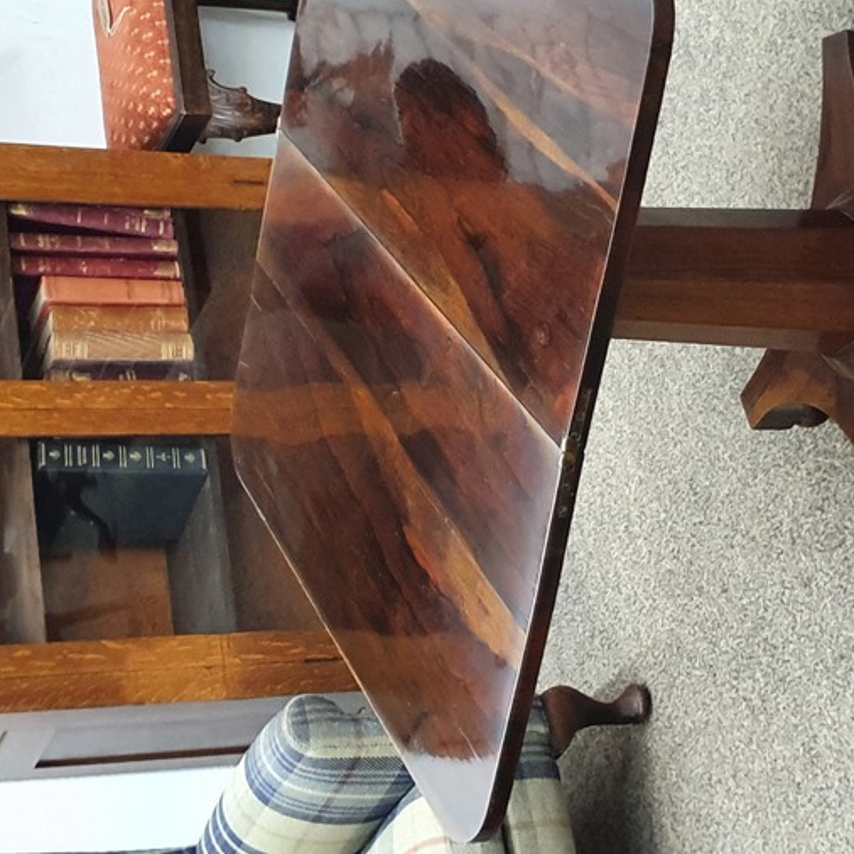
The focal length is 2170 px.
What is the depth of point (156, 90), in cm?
328.7
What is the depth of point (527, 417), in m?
1.809
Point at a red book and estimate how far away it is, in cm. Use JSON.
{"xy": [93, 245], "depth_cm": 307.0}
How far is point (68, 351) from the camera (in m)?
2.966
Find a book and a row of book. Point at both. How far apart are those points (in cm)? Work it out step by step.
Book: at (115, 491), depth ≈ 289.4 cm
Row of book: at (100, 292), depth ≈ 303.4 cm
Difference across the image ≈ 27.0 cm
Depth difference = 303.4 − 289.4 = 14.0 cm
Distance = √(difference across the image² + depth difference²) = √(27.0² + 14.0²) = 30.4 cm
